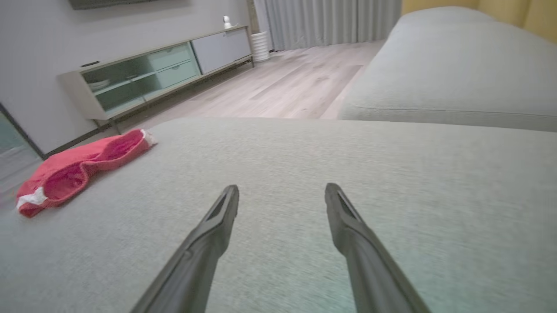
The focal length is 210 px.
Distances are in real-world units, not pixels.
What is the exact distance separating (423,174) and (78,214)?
0.402 m

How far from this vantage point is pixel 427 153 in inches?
8.84

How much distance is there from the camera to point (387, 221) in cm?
16.4

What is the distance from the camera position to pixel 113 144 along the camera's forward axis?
1.195 feet

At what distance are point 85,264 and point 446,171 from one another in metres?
0.356

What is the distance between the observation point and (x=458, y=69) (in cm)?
46.1

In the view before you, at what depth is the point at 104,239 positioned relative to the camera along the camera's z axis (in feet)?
0.722

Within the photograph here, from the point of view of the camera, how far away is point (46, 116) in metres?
1.508

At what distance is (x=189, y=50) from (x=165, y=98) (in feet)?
1.869

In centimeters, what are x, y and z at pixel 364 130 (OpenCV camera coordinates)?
(11.9, -6.0, 29.9)

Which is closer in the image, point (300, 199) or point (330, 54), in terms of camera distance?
point (300, 199)

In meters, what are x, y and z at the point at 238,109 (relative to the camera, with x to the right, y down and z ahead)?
(-0.305, -0.485, 1.623)

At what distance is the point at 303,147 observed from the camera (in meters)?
0.279

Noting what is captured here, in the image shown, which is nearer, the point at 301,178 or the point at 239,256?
the point at 239,256

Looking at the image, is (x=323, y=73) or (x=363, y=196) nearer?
(x=363, y=196)

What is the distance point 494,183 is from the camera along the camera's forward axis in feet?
0.573

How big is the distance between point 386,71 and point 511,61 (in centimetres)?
26.3
